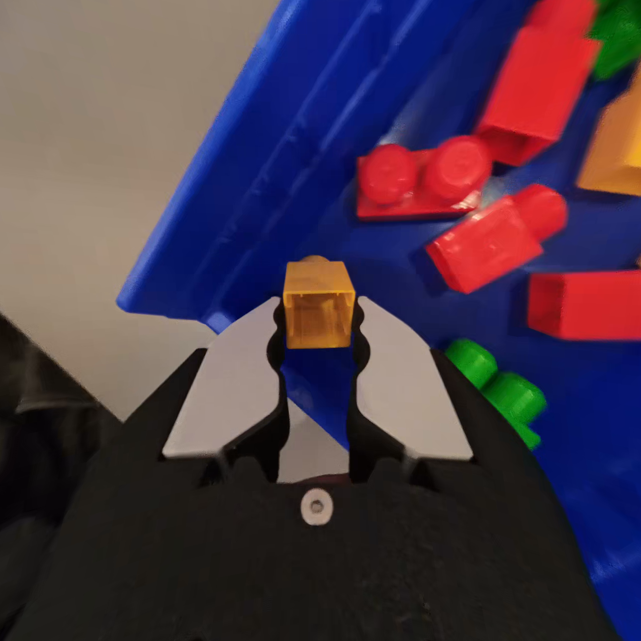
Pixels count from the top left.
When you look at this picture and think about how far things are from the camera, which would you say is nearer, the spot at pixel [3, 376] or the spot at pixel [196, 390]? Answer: spot at pixel [196, 390]
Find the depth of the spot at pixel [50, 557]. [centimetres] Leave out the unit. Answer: 4.6
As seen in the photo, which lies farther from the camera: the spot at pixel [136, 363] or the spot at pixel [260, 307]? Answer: spot at pixel [136, 363]
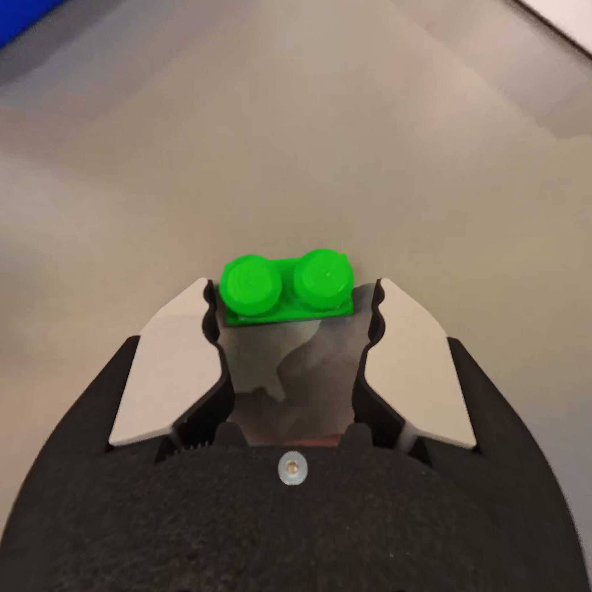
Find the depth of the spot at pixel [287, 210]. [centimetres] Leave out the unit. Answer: 15.2
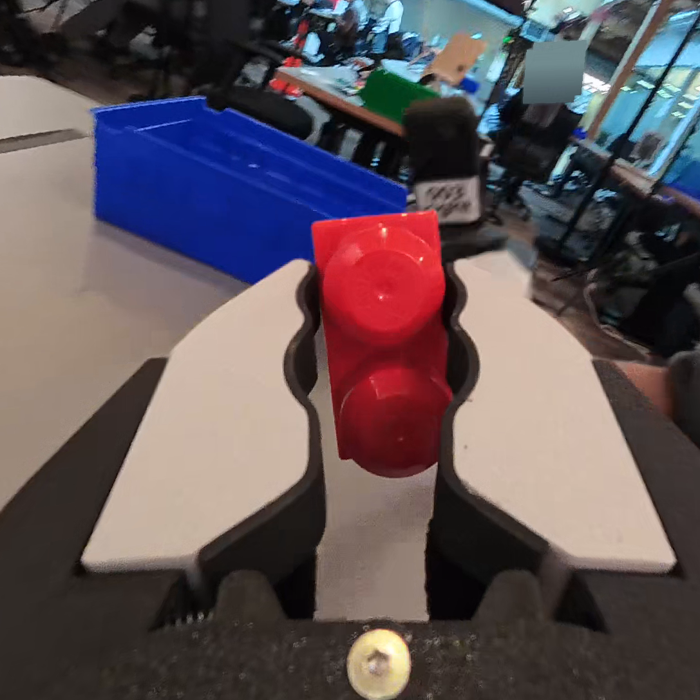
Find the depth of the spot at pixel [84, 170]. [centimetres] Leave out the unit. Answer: 58.4
